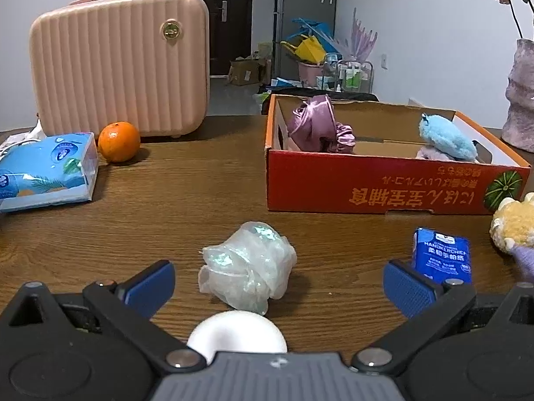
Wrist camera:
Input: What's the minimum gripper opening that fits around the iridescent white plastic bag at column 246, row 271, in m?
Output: 0.058 m
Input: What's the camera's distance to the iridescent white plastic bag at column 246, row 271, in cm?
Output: 20.6 cm
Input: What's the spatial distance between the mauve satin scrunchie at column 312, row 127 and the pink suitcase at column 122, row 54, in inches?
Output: 12.1 in
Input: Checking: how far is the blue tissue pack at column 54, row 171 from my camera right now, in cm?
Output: 31.2 cm
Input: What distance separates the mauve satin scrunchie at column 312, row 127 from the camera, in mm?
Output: 368 mm
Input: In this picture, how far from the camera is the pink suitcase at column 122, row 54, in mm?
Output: 424 mm
